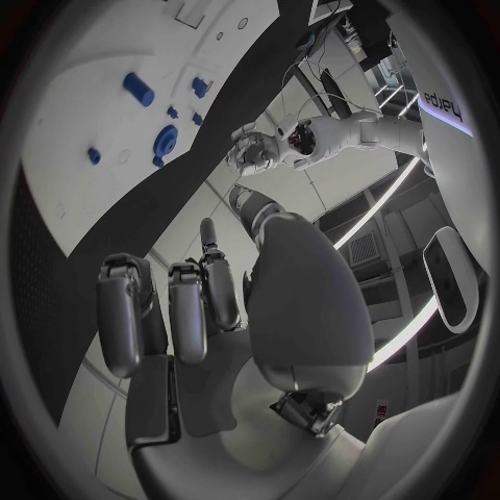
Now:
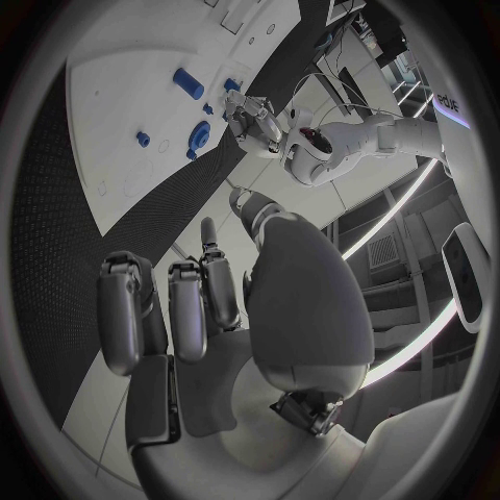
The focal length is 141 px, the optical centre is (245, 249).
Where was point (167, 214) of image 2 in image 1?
[138, 223]
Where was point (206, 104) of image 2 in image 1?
[171, 108]
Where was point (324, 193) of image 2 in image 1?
[304, 194]
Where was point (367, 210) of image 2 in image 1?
[347, 210]
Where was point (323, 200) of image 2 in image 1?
[303, 202]
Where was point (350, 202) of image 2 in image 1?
[330, 203]
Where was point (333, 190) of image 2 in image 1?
[314, 191]
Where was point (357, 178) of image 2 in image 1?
[337, 179]
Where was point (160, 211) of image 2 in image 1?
[130, 222]
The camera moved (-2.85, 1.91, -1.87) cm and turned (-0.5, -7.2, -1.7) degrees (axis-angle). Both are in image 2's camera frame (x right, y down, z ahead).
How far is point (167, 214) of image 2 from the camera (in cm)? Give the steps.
Match in image 1: (138, 223)
Lens distortion: too large to triangulate
Estimated depth ≈ 45.5 cm
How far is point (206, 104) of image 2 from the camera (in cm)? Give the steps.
Match in image 1: (171, 108)
Lens distortion: too large to triangulate
Estimated depth ≈ 21.0 cm
